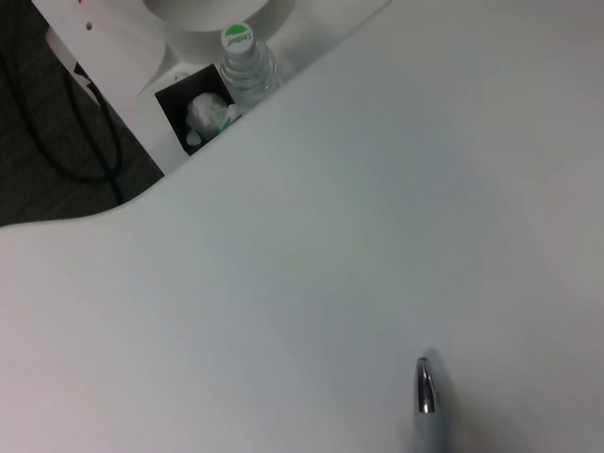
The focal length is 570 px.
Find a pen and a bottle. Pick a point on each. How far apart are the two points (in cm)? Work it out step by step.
Pen: at (428, 434), depth ≈ 18.2 cm
Bottle: at (248, 68), depth ≈ 58.6 cm
Difference in the image plane ≈ 24.9 cm
Depth difference = 58.6 - 18.2 = 40.4 cm
Distance = sqrt(difference in the image plane^2 + depth difference^2) = sqrt(24.9^2 + 40.4^2) = 47.5 cm
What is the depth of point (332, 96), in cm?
19.9
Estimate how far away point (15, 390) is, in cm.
19.4
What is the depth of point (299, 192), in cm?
19.7
